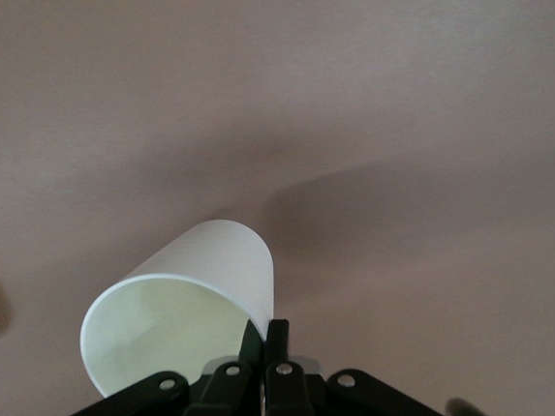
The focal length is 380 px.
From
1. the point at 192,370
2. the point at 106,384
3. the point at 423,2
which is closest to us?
the point at 106,384

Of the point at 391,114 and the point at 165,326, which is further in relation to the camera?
the point at 391,114

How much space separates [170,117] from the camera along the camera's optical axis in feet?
0.839

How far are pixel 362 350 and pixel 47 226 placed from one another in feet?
0.850

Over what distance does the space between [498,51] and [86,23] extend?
0.261 meters

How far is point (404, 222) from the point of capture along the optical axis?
0.256 meters

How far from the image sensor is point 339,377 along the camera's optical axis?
0.111m

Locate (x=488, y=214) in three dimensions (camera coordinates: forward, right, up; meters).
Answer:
(0.248, 0.143, -0.004)

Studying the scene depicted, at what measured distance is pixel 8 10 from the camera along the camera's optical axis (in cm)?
24.9

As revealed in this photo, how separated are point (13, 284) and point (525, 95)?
0.400 m

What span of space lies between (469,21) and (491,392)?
26.9cm

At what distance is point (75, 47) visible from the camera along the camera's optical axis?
9.87 inches

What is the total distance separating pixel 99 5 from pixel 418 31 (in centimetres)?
20.3

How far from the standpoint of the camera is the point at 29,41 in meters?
0.253

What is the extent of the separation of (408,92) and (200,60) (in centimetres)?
13.5

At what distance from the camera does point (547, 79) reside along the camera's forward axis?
221 millimetres

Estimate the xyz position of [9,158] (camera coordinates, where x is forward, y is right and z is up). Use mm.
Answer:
(278, -196, 37)

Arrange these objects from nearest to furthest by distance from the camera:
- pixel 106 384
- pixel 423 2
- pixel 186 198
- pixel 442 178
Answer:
pixel 106 384 < pixel 423 2 < pixel 442 178 < pixel 186 198

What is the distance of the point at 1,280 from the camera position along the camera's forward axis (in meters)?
0.309

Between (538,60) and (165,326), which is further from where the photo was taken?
(538,60)

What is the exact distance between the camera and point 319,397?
0.362ft

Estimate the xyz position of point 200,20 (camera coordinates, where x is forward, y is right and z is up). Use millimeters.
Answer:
(236, -48, 119)

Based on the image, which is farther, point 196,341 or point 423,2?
point 423,2
